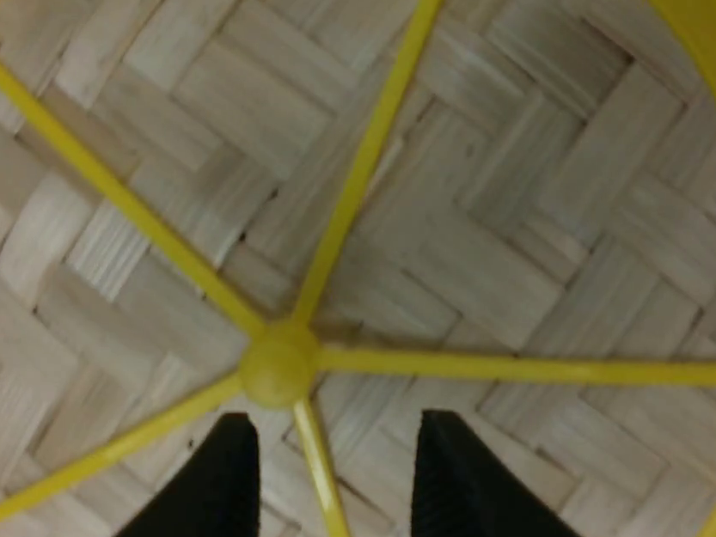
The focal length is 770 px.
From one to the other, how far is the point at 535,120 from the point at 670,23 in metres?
0.030

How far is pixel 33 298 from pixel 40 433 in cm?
3.1

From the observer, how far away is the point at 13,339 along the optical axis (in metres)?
0.169

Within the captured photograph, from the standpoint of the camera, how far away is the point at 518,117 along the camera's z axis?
154mm

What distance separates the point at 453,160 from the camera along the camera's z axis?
155 mm

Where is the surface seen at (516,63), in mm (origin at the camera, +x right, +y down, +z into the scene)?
(30, -40, 153)

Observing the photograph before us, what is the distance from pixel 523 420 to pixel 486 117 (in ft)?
0.204

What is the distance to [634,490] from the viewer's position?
16.3 centimetres

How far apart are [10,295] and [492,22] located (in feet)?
0.382

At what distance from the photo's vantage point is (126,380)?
16.7 centimetres

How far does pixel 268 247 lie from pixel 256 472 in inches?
2.43

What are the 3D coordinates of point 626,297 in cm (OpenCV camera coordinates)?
(5.3, 0.6, 15.8)

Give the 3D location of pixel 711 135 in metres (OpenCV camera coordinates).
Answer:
(0.067, -0.025, 0.153)

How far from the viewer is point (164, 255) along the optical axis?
0.535 ft

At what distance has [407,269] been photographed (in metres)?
0.159

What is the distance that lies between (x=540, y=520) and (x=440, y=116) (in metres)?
0.090

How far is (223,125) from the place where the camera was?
15.9 centimetres

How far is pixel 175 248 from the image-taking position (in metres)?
0.161
